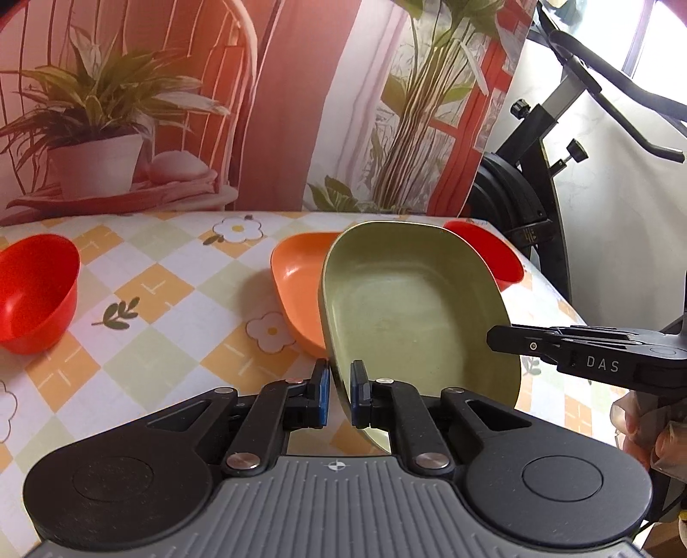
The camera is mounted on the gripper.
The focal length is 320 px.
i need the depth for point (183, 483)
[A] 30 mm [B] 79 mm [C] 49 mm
C
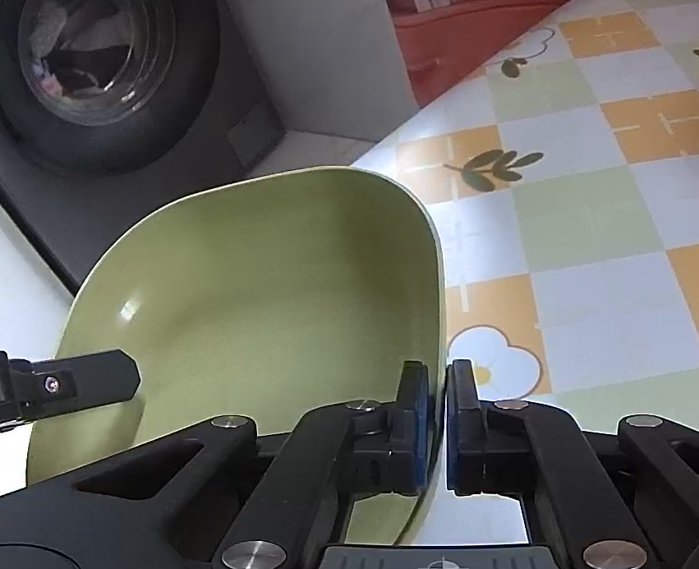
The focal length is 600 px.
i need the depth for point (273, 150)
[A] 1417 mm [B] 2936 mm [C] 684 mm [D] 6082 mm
A
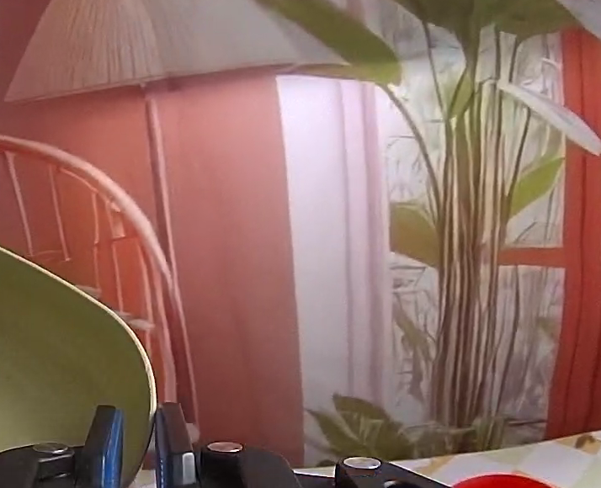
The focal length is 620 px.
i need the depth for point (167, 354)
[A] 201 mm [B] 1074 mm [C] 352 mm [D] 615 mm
D
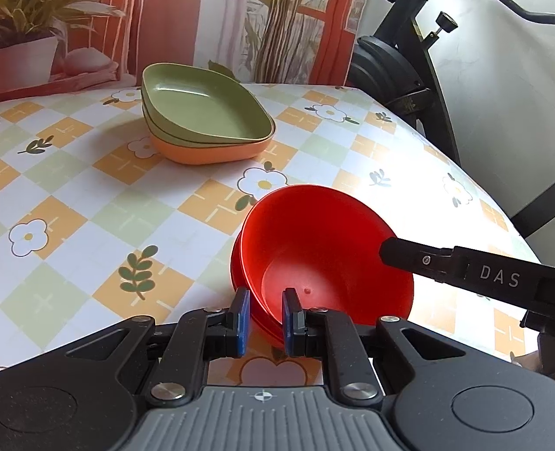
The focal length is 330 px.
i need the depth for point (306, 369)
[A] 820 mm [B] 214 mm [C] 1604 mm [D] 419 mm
B
